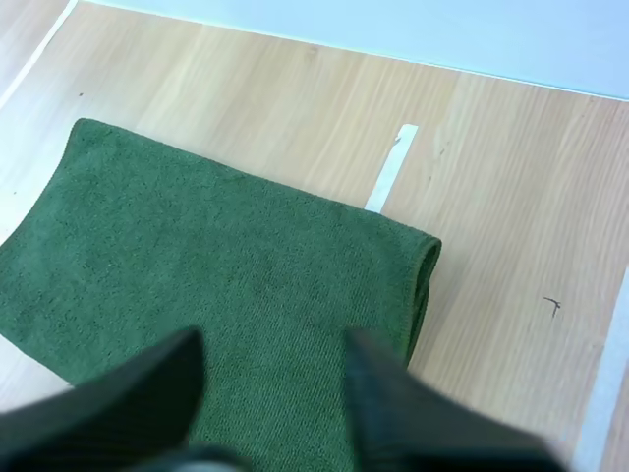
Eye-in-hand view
[request] Judging by depth only, is point <118, 137> nearer to the viewer than point <547, 108>? Answer yes or no.
[reply] No
[request] Out of point <38, 349> and point <252, 53>, which is closer in?
[reply] Point <38, 349>
[request] Give me the direct distance from point <38, 349> to point <252, 53>. In mm, please. Roughly is fine.
[reply] About 315 millimetres
[request] What distance separates point <306, 263> from the camera? In mm, please. Roughly is fine.
[reply] About 275 millimetres
[request] What depth does the camera see point <508, 61> at? In mm, please. Roughly is fine.
[reply] About 272 millimetres
[request] Give the depth of point <160, 262> relative to the camera. In mm, please. Roughly is fine.
[reply] About 294 millimetres
